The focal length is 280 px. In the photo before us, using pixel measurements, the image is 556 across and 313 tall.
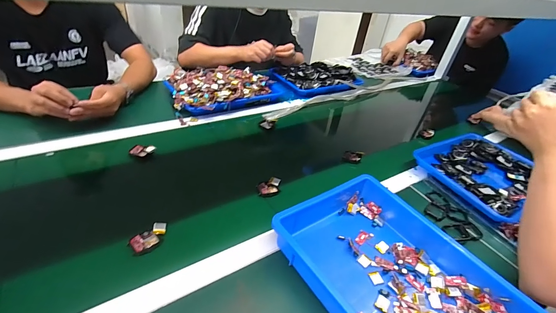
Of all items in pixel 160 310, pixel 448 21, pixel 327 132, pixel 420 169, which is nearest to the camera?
pixel 160 310

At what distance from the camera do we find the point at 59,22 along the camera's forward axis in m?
0.84

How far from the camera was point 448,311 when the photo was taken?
422 millimetres

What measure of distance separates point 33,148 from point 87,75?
50.0 cm

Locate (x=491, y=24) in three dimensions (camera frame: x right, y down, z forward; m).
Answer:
(0.982, -0.606, 1.271)

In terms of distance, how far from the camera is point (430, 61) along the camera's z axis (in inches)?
53.63

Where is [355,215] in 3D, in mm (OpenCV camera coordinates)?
(152, 115, 543)

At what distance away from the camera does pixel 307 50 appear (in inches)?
100.16

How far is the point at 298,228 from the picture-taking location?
0.48 m

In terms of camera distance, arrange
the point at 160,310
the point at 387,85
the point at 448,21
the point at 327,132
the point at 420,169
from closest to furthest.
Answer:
the point at 160,310 < the point at 420,169 < the point at 387,85 < the point at 448,21 < the point at 327,132

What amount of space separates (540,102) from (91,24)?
1196 mm

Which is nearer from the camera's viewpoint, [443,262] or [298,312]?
[298,312]

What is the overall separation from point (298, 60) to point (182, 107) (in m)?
0.61

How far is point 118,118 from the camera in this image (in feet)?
2.54

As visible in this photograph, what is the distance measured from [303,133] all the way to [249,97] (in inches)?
60.83

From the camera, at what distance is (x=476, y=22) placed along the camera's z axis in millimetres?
1301

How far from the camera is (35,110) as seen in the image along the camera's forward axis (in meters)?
0.62

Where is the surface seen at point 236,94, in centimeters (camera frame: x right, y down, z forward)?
(-12.8, -18.9, 84.4)

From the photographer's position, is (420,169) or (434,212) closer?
(434,212)

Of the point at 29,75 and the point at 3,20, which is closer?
the point at 3,20

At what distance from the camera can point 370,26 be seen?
2.04m

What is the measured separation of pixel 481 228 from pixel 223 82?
76.0 centimetres

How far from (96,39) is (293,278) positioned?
1.03 meters
